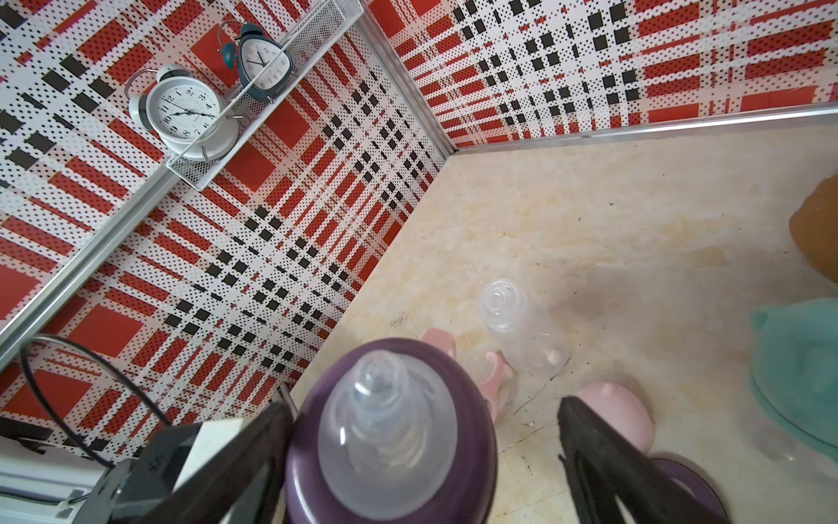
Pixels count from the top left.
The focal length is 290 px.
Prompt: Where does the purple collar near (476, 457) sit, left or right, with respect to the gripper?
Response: Right

